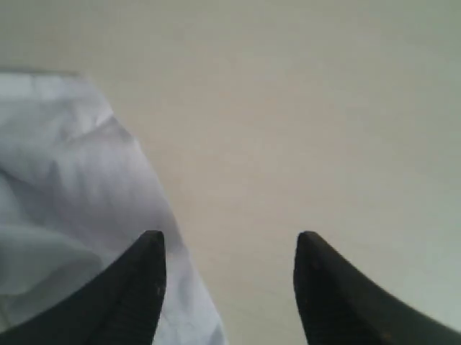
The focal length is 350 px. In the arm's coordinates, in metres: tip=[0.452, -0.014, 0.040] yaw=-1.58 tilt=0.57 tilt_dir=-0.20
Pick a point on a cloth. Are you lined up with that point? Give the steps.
Cloth: at (55, 172)
Spot straight below the gripper: (212, 245)
Error right in the image ≈ -0.075 m
Error up in the image ≈ 0.033 m
Image right, in the arm's axes = (cos(yaw), sin(yaw)) = (cos(-1.58), sin(-1.58)) = (-0.009, -1.000)
Image up, in the arm's axes = (-sin(yaw), cos(yaw)) = (1.000, -0.009)
Move = error right * image right + error up * image up = -0.075 * (-0.009, -1.000) + 0.033 * (1.000, -0.009) = (0.034, 0.075) m
Goal = tip + move = (0.452, -0.014) + (0.034, 0.075) = (0.486, 0.061) m
Length of the move = sqrt(0.034^2 + 0.075^2) = 0.082 m
Lined up (within 0.02 m)? 0.082 >= 0.02, so no
